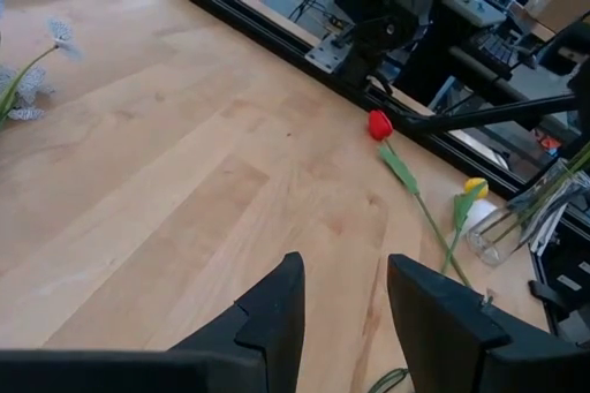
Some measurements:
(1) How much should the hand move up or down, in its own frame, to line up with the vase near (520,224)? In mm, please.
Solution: 115 mm down
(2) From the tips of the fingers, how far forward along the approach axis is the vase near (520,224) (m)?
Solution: 0.329 m
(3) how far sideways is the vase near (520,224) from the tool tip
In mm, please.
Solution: 248 mm right
